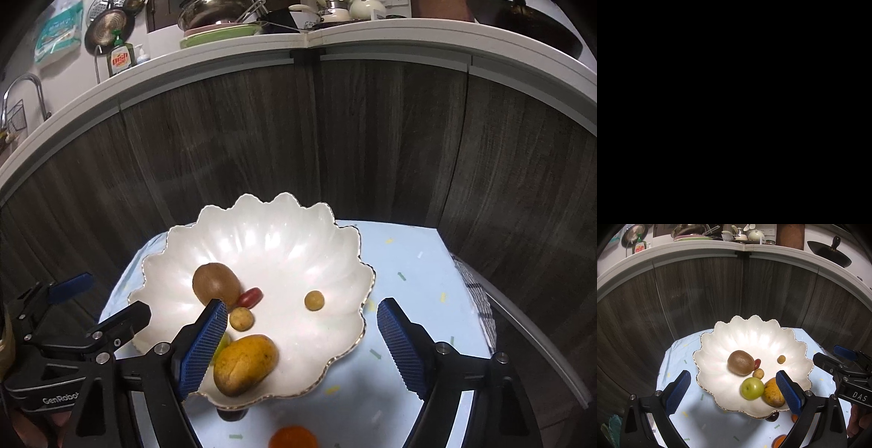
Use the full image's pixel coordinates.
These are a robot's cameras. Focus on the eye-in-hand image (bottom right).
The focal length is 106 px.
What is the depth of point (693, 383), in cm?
22.9
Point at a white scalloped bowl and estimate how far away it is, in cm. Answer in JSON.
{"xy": [751, 320], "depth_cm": 32.5}
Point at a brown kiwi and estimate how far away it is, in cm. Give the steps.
Position in the image: (741, 362)
Edges: (728, 357), (753, 369)
Size in the image = √((753 − 728)² + (369 − 357)²) = 28 px
Actual size ≈ 6.2 cm
Depth = focal length × actual size ÷ size in the image = 106 × 6.2 ÷ 28 = 23.5 cm
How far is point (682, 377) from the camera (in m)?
0.088
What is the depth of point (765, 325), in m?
0.321
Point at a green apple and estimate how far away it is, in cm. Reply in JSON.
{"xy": [752, 389], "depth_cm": 18.5}
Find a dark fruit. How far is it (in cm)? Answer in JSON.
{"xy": [773, 417], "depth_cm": 16.1}
